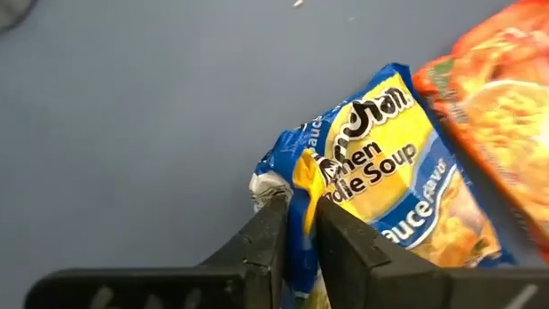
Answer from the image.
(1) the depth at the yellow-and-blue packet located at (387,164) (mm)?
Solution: approximately 125 mm
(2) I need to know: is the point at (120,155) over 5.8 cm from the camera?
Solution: yep
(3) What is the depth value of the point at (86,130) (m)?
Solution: approximately 0.145 m
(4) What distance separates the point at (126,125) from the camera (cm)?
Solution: approximately 14.8 cm
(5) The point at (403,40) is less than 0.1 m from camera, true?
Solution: nope
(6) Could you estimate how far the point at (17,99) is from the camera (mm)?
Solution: approximately 144 mm
